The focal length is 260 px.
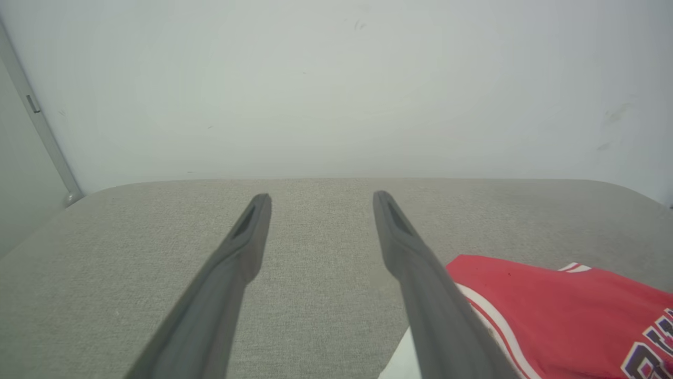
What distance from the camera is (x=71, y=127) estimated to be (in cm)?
53.1

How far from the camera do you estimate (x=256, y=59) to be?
507mm

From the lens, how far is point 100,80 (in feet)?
1.62

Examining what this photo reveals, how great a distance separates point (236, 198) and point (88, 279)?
19.1cm

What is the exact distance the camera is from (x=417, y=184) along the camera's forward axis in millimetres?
466

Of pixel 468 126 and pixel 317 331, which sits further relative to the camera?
pixel 468 126

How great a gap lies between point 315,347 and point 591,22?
84.0 cm

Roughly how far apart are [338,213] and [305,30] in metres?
0.36

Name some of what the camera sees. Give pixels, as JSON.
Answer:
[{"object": "garment", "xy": [551, 305]}]

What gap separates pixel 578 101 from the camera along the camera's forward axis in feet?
2.07

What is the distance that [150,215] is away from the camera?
1.165ft

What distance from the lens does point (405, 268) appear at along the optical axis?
76 mm

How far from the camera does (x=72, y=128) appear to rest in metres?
0.53

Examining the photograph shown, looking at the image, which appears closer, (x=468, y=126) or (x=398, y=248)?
(x=398, y=248)

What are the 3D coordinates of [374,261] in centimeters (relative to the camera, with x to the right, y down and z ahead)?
(4.4, 8.9, 28.9)

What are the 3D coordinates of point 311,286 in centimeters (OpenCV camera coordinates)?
(-2.3, 10.4, 25.8)

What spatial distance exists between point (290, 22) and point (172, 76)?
10.05 inches

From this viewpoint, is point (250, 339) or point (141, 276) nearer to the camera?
point (250, 339)
